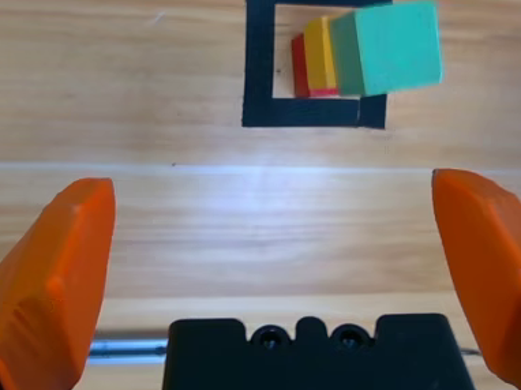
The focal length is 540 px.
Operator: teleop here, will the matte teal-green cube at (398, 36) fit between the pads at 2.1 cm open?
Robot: No.
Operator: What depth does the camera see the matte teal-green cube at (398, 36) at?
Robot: 25.1 cm.
